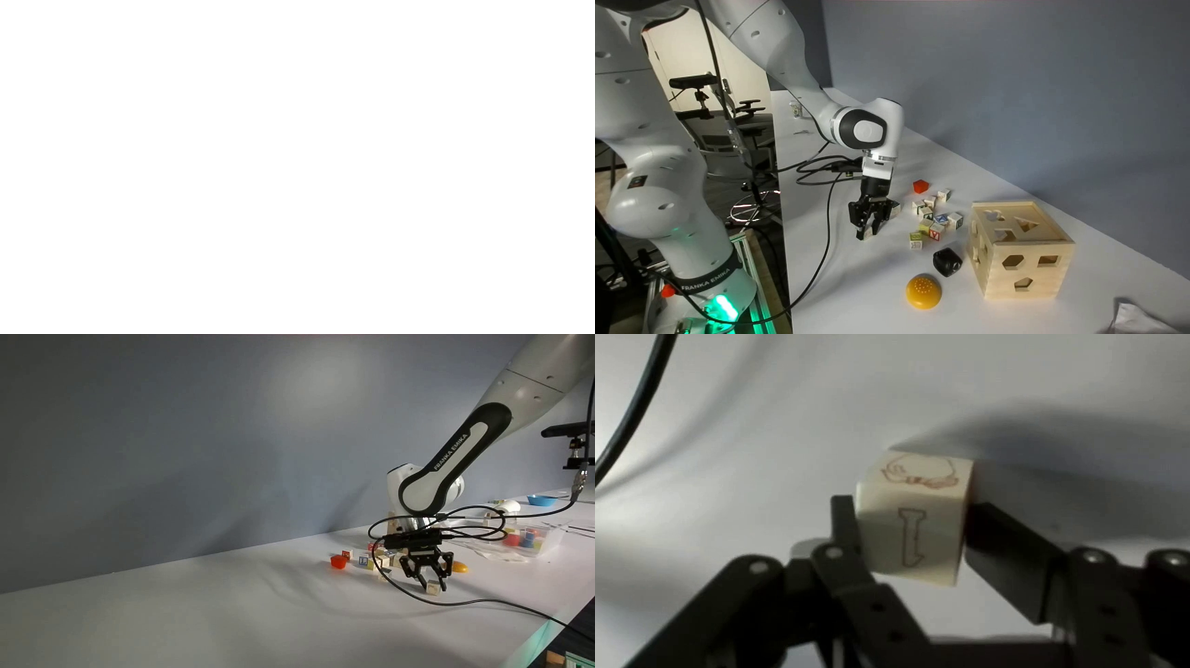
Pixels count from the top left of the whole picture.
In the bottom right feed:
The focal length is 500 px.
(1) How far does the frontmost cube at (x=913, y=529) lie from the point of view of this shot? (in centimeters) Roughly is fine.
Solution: 14 cm
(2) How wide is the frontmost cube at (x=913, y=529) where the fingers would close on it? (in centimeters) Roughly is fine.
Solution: 3 cm
